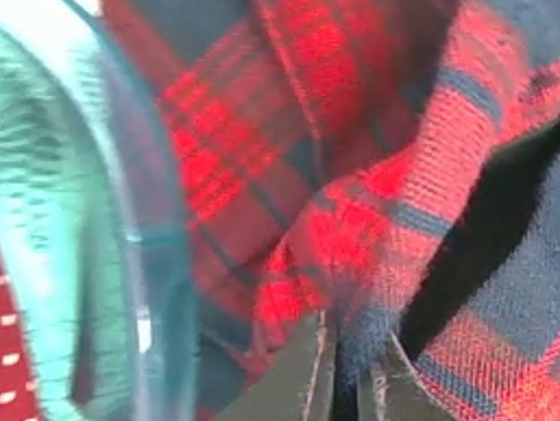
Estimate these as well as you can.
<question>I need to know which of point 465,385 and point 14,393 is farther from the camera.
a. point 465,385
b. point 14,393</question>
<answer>b</answer>
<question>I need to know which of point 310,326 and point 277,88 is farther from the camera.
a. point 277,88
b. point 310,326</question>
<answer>a</answer>
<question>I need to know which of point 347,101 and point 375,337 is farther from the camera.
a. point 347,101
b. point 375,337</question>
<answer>a</answer>
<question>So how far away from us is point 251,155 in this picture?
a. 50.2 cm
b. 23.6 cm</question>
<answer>b</answer>
